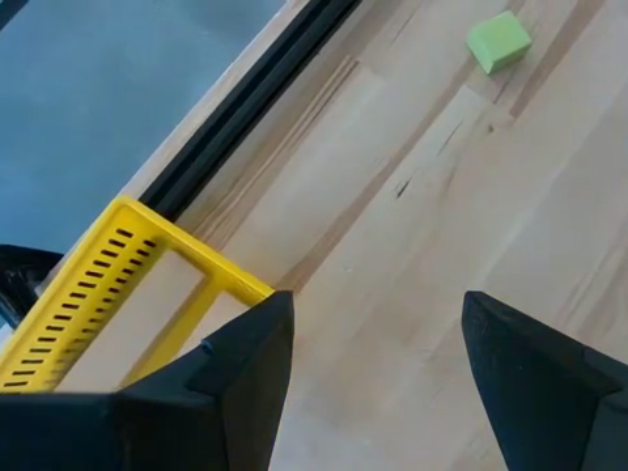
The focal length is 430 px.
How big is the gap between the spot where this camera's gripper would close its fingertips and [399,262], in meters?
0.17

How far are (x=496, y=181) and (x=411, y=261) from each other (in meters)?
0.08

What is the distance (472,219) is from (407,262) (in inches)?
2.04

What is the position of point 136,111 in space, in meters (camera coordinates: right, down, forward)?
(-0.493, -0.345, 1.225)

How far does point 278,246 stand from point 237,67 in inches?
5.05

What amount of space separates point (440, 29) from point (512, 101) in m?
0.07

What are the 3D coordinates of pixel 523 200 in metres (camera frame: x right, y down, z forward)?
(0.138, -0.023, 0.268)

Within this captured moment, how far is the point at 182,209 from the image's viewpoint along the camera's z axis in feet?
0.96

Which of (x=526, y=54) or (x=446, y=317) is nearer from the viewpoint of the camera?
(x=446, y=317)

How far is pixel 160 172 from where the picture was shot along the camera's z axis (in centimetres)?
29.7

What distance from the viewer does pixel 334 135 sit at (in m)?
0.29

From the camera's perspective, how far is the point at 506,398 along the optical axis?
0.269 ft

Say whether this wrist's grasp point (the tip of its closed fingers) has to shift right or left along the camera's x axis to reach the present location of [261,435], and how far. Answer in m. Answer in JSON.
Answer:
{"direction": "left", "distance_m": 0.028}

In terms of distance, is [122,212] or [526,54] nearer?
[122,212]

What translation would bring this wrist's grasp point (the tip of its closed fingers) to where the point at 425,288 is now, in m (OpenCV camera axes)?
(0.053, 0.014, 0.157)

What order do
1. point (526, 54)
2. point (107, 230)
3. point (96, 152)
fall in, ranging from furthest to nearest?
point (96, 152) → point (526, 54) → point (107, 230)

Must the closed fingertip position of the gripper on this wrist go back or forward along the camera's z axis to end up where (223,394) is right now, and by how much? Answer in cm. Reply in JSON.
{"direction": "back", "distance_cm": 4.8}

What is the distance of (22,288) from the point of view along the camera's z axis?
0.27 m

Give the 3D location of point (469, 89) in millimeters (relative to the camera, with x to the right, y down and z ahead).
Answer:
(108, -101, 287)

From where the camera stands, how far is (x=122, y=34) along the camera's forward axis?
1280 mm

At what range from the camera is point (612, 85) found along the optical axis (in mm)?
275

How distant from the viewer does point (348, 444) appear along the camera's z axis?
254 millimetres

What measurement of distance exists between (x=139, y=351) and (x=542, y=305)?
0.25 meters

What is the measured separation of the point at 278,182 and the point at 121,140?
107.7cm

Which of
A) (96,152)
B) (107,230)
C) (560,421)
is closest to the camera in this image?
(560,421)

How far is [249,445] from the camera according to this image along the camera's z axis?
0.07 m

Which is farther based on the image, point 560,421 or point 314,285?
point 314,285
